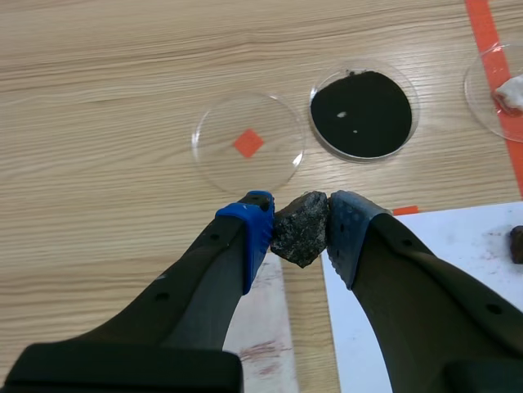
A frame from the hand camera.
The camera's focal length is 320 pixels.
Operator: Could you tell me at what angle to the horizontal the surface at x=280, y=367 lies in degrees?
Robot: Approximately 3°.
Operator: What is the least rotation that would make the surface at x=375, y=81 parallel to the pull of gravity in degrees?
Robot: Approximately 88°.
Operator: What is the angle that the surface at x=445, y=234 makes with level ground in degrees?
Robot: Approximately 0°.
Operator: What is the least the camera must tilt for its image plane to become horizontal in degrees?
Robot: Approximately 14°.
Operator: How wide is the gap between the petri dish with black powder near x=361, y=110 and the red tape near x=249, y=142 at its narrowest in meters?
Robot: Approximately 0.04m.
